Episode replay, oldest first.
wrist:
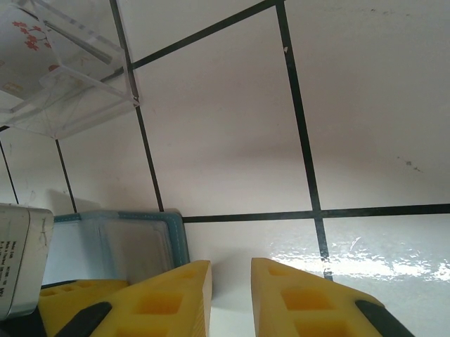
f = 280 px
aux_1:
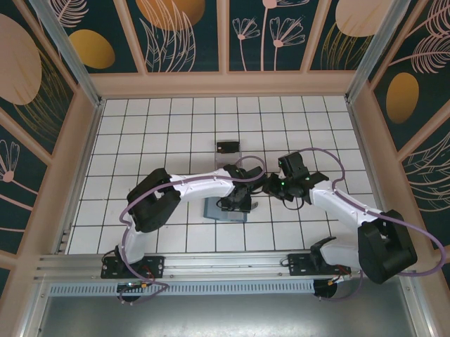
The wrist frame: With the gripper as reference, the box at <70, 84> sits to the left.
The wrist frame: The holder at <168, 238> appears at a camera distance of 182 mm.
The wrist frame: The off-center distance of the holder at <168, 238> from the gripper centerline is 39 mm to the left.
